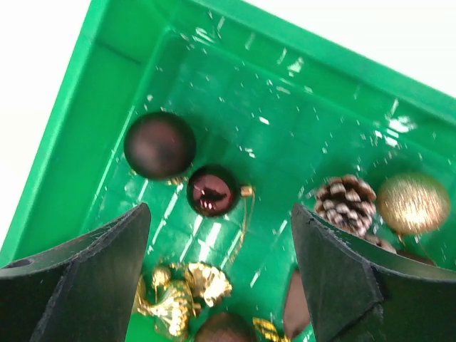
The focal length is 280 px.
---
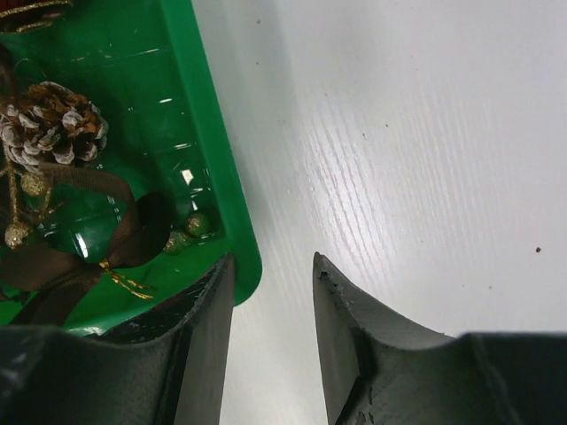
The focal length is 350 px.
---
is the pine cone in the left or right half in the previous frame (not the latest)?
right
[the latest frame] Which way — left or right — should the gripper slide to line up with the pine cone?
left
